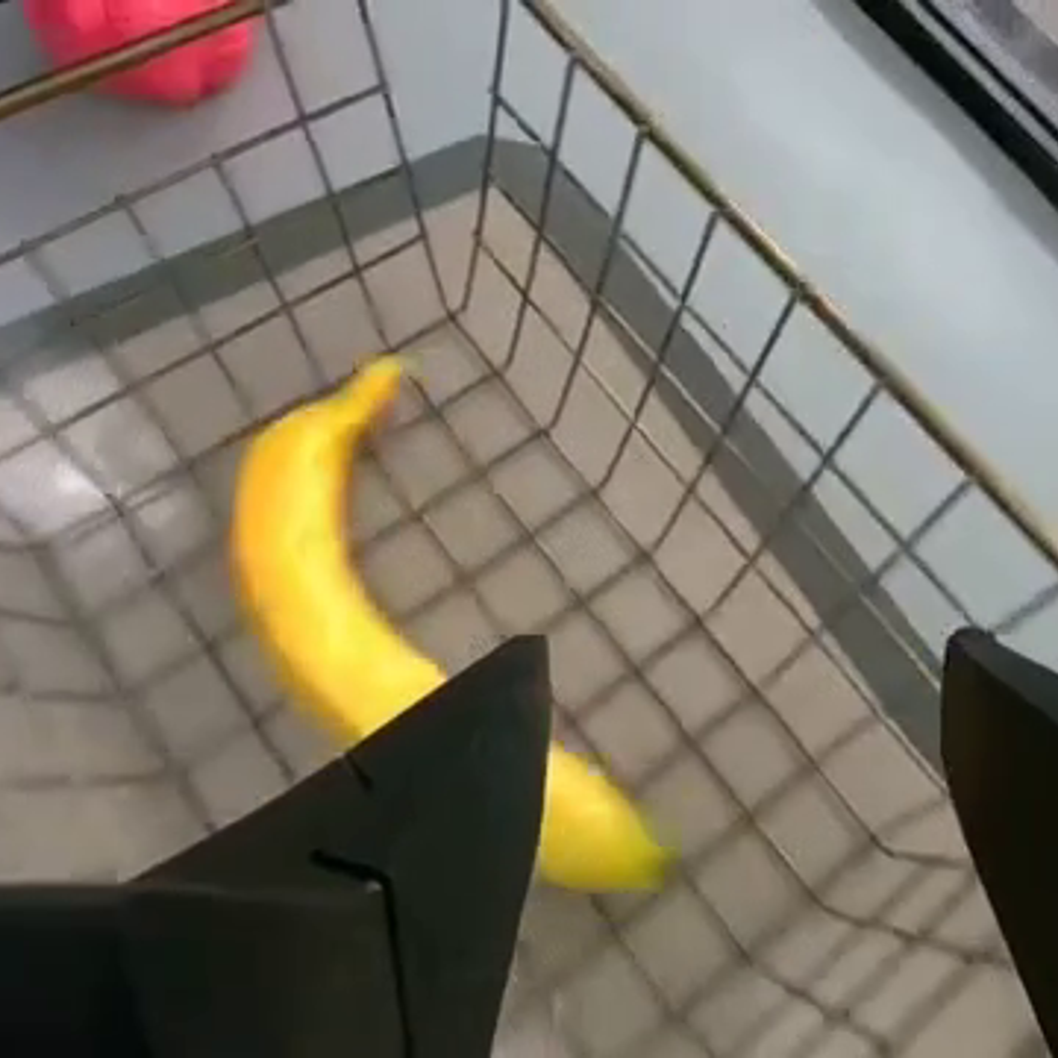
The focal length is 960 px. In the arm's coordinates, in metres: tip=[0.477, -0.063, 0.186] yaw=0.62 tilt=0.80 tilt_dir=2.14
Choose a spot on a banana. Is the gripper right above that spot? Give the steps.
Banana: at (342, 642)
Spot straight below the gripper: (669, 858)
Offset right in the image ~ -0.091 m
Offset up in the image ~ 0.049 m
Image right, in the arm's axes = (cos(yaw), sin(yaw)) = (cos(0.62), sin(0.62)) = (0.814, 0.581)
Image up, in the arm's axes = (-sin(yaw), cos(yaw)) = (-0.581, 0.814)
Move = offset right * image right + offset up * image up = -0.091 * (0.814, 0.581) + 0.049 * (-0.581, 0.814) = (-0.103, -0.013) m
Target = tip + move = (0.477, -0.063) + (-0.103, -0.013) = (0.374, -0.076) m
Distance to move = sqrt((-0.103)**2 + (-0.013)**2) = 0.104 m
Lined up (within 0.02 m)? 0.104 >= 0.02, so no
